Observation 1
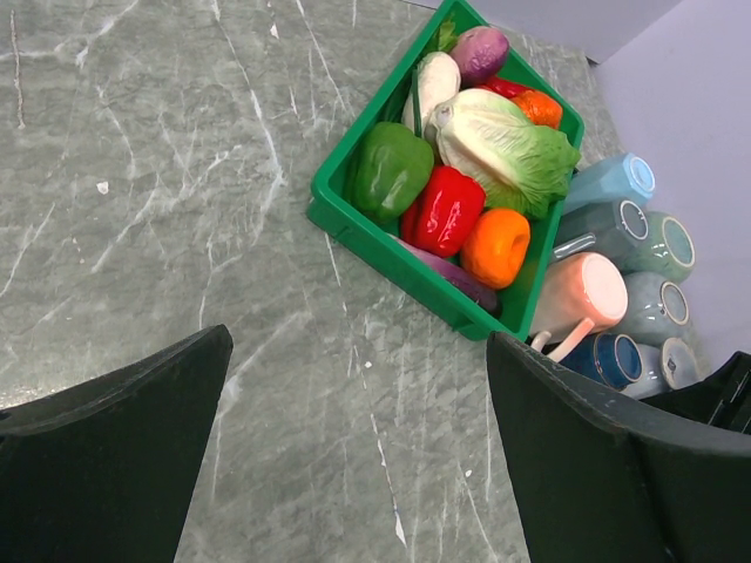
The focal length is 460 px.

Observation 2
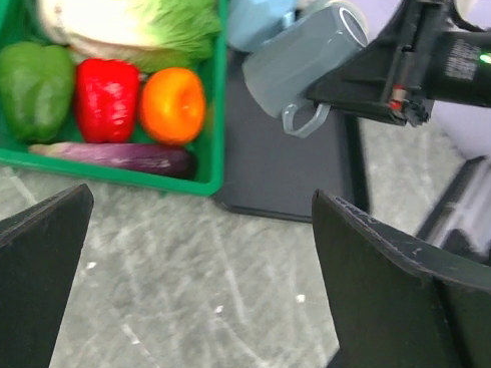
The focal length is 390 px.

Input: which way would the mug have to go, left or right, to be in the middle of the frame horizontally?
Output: Left
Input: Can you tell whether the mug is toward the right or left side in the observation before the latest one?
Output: Right
